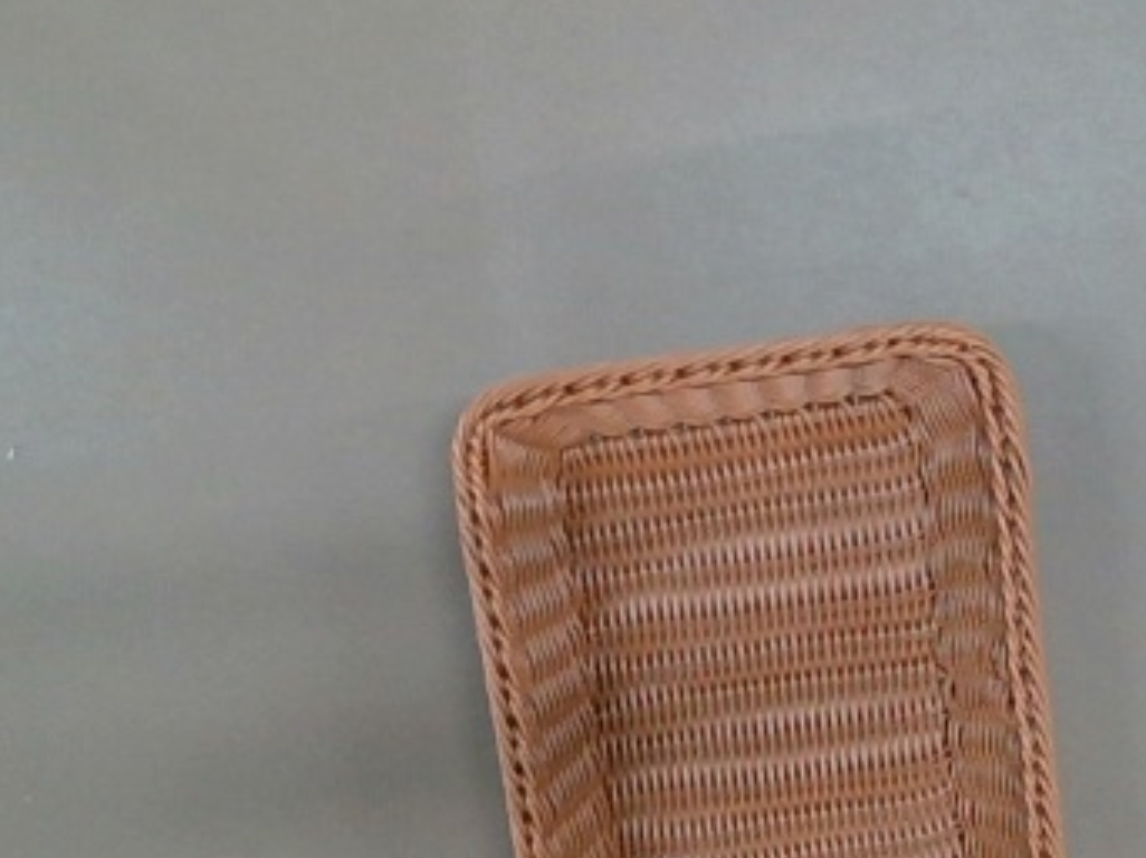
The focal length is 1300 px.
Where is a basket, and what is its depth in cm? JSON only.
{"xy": [755, 561], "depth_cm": 59.2}
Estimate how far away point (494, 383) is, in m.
0.585
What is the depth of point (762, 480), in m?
0.586
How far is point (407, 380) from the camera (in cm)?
58.6
